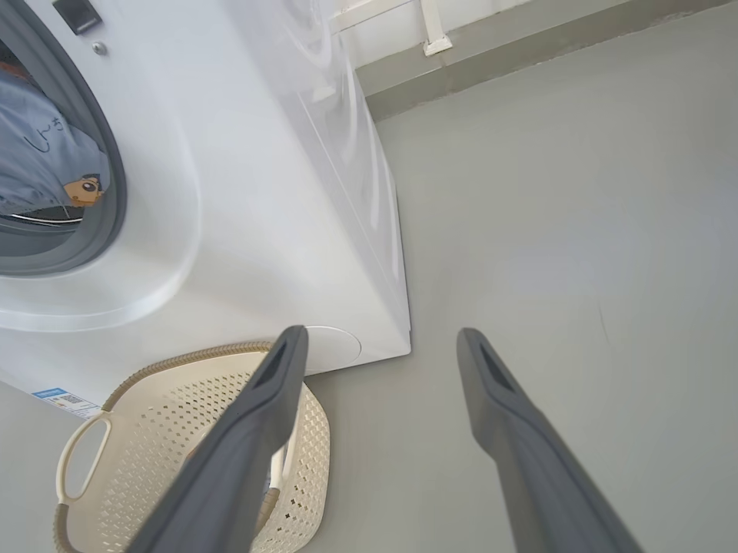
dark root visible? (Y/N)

N

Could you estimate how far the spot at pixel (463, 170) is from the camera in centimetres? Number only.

69.7

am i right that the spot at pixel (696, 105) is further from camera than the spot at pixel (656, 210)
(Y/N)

Y

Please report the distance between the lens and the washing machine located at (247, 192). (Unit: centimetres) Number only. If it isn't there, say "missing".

30.2

